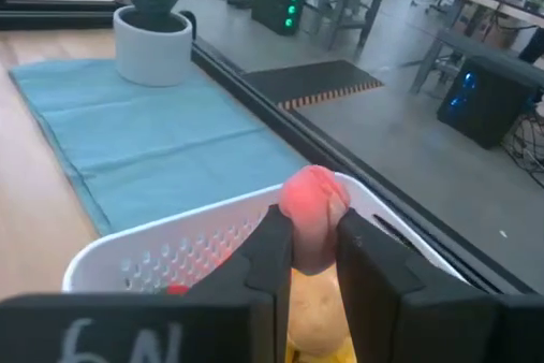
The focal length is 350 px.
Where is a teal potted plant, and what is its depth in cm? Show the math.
Pixel: (156, 30)
Endpoints: (114, 31), (195, 31)
Size in the image = 195 − 114 = 81 px
Real size ≈ 10.1 cm
Depth = focal length × real size ÷ size in the image = 350 × 10.1 ÷ 81 = 43.6 cm
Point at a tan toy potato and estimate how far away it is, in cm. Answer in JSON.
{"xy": [320, 343], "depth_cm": 18.6}
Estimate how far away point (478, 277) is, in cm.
32.3
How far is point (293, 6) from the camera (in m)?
3.209
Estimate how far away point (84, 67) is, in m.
0.464
